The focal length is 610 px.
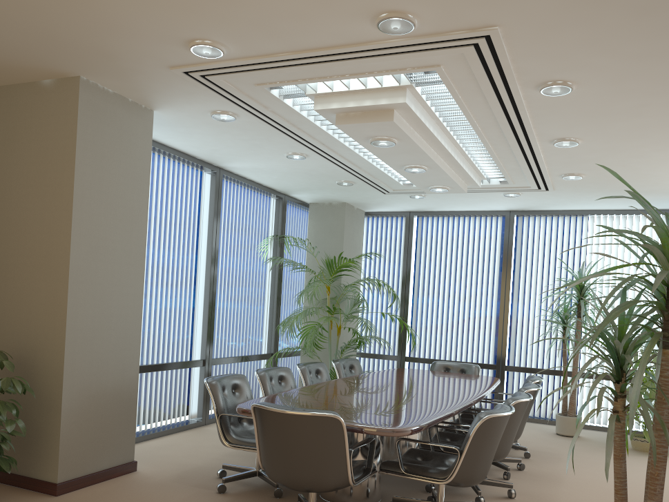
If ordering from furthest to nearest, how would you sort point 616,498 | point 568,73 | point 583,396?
point 583,396 → point 568,73 → point 616,498

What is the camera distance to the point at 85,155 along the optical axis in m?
4.58

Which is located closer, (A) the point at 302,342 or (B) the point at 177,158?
(B) the point at 177,158

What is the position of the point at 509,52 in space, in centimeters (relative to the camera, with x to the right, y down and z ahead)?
(103, -116, 371)

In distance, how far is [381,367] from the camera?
9.59 metres

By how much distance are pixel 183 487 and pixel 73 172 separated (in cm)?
251

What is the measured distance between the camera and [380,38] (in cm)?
364

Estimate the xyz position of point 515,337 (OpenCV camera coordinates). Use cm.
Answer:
(267, 127, 888)

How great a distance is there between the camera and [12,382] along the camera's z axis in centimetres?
419

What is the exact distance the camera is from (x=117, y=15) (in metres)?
3.56

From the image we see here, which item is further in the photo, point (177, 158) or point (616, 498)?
point (177, 158)

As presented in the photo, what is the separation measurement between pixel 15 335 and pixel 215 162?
3.15m

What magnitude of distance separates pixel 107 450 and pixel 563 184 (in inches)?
218

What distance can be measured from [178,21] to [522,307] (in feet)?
22.2

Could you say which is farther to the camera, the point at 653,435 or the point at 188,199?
the point at 188,199

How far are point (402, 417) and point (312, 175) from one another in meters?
3.93

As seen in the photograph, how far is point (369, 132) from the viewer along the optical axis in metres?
4.85

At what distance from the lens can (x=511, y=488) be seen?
4.84 meters

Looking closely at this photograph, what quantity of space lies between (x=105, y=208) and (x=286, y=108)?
5.31ft

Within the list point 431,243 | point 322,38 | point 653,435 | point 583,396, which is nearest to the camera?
point 653,435

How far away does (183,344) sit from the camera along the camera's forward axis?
22.3 feet

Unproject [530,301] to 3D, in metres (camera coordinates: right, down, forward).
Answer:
(2.87, 0.74, 8.86)

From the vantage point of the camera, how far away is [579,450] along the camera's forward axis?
682cm
